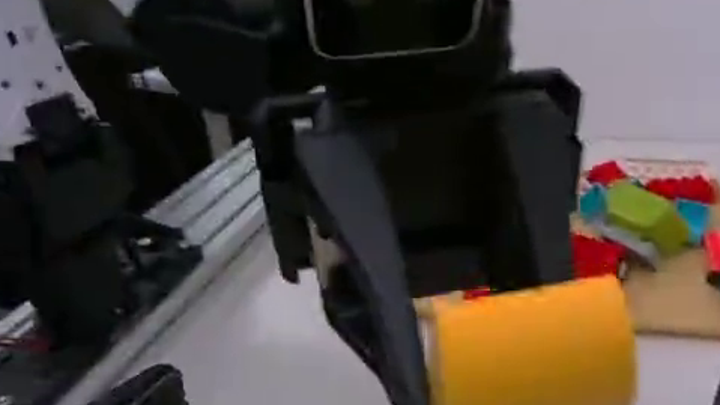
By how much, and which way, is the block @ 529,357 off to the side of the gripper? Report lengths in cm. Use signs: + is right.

1.5

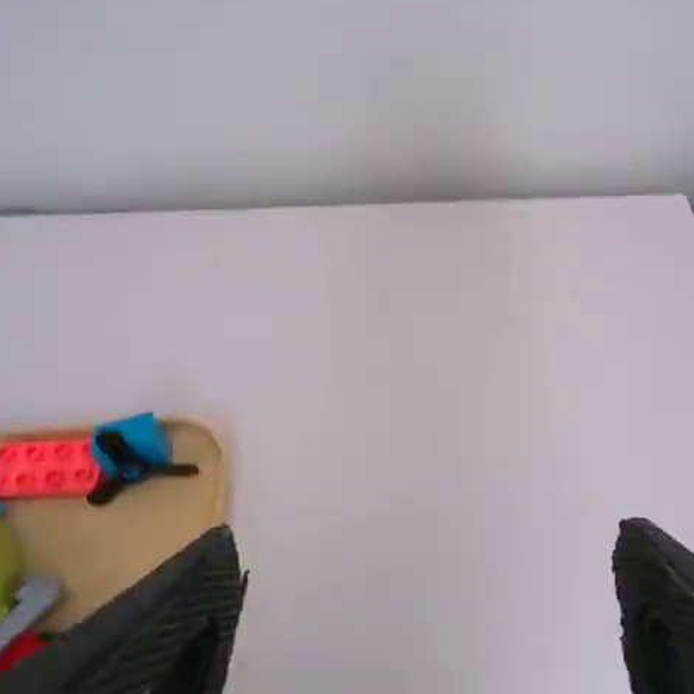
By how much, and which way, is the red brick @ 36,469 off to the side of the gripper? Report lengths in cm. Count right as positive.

-22.0

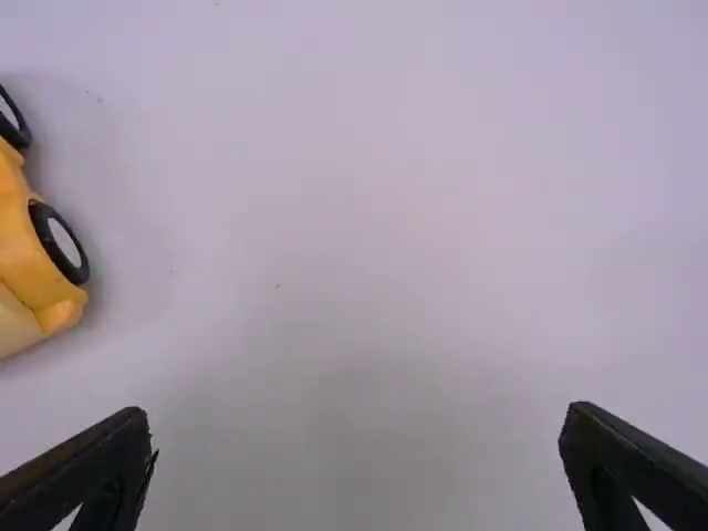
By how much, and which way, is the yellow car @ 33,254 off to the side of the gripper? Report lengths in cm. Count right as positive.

-8.7

